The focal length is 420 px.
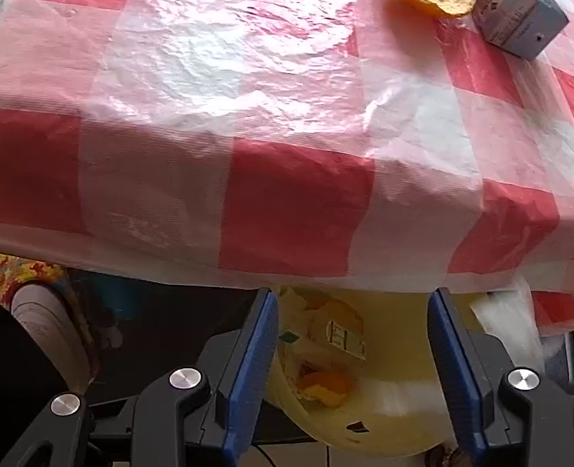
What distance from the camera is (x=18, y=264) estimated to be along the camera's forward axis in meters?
0.41

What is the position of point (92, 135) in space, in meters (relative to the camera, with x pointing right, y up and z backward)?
(-0.068, 0.031, -0.130)

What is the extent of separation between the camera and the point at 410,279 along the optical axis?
7.57 inches

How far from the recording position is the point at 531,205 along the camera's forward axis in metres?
0.18

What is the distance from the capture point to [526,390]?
0.225 feet

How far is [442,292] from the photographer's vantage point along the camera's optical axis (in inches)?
4.22

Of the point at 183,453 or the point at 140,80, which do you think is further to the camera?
the point at 140,80

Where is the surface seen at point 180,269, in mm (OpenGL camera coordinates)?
(-43, -15, -166)

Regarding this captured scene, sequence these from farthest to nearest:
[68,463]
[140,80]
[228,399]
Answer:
[140,80] > [228,399] > [68,463]

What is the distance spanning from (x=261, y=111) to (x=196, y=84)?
0.03 metres

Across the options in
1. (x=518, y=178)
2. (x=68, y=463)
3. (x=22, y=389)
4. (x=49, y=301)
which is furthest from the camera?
(x=49, y=301)

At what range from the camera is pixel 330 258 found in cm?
17.3

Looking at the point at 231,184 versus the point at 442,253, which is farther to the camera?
the point at 442,253

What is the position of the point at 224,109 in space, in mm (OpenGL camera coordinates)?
(-24, 44, -145)

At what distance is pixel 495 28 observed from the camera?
211 millimetres

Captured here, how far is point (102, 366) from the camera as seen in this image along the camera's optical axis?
18.69 inches

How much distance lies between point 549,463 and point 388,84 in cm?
16.5

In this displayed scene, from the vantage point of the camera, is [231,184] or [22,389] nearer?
[231,184]

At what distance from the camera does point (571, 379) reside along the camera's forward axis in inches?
25.67

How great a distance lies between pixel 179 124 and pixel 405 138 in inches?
3.65

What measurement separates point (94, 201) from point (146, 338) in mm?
409

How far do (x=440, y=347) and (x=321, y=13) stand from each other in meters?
0.16

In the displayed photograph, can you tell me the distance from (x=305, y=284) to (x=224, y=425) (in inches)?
4.27
